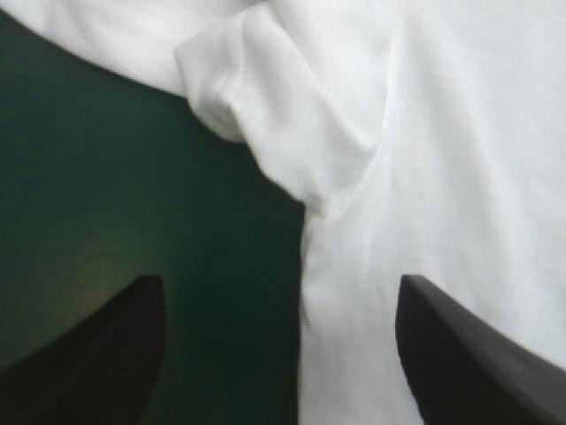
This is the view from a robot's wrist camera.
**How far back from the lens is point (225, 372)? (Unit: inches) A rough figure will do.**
6 inches

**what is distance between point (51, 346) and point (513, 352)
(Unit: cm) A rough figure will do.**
8 centimetres

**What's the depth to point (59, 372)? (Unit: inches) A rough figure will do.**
3 inches

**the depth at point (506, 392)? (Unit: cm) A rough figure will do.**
7 centimetres

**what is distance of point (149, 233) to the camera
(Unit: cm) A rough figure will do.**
15 centimetres

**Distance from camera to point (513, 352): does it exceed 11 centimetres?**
no

